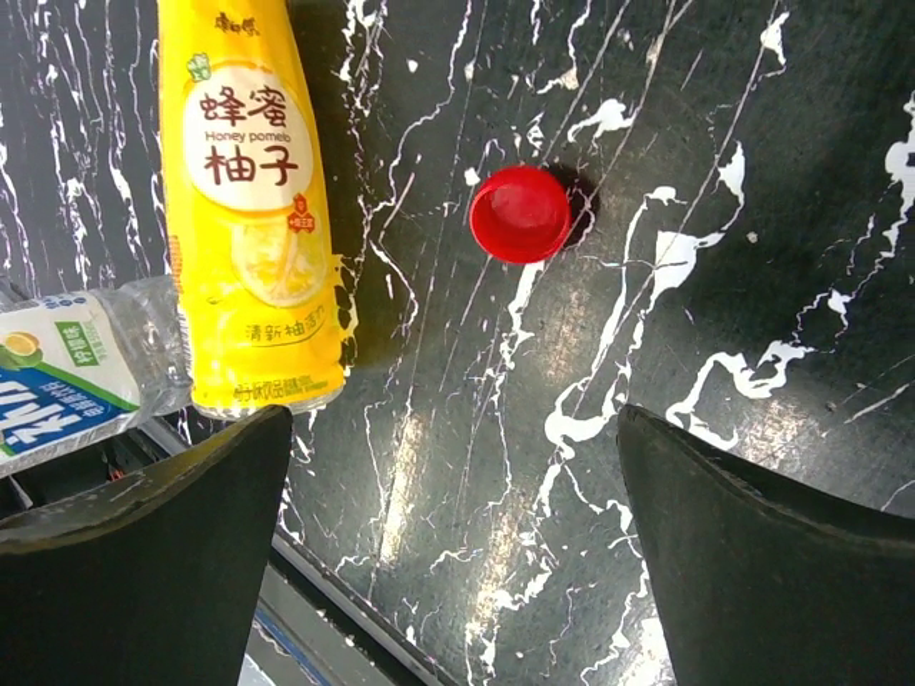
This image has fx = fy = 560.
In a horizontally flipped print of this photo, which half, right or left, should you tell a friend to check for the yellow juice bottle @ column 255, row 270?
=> right
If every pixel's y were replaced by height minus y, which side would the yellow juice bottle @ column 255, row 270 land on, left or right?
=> left
